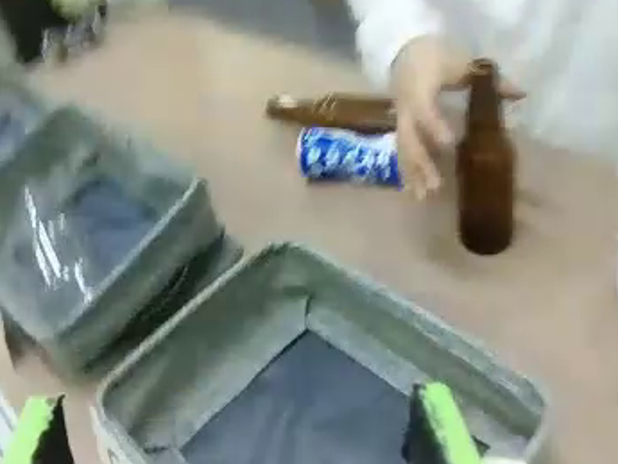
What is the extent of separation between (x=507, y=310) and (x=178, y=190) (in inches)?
13.42

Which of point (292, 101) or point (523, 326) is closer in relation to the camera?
point (523, 326)

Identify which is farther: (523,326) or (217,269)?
(217,269)

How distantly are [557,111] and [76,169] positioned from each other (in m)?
0.595

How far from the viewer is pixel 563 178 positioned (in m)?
0.649

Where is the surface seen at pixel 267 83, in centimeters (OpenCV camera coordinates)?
(-5.6, -20.9, 89.2)

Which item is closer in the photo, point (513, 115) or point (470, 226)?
point (470, 226)

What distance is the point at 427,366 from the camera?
511 mm

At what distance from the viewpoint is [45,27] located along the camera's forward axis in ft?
3.957

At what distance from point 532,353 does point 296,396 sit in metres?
0.204

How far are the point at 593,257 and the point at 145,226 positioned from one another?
0.487 m

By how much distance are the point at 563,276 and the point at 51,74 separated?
0.930 metres

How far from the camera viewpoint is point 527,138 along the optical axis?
704mm

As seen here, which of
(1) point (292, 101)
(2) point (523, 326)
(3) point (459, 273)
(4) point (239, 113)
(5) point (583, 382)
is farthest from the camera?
(4) point (239, 113)

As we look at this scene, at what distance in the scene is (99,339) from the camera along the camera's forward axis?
1.866ft

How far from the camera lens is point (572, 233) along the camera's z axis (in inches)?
23.53

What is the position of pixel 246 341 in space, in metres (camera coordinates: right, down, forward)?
(-0.055, 0.098, 0.570)

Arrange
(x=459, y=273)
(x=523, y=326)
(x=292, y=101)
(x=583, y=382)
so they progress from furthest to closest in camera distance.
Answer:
1. (x=292, y=101)
2. (x=459, y=273)
3. (x=523, y=326)
4. (x=583, y=382)

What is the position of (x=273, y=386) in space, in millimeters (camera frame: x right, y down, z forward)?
(-29, 133, 547)

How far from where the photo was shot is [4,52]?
1.225m

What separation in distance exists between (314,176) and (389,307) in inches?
9.95

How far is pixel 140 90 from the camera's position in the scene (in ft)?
3.156

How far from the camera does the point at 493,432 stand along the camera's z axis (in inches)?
18.31
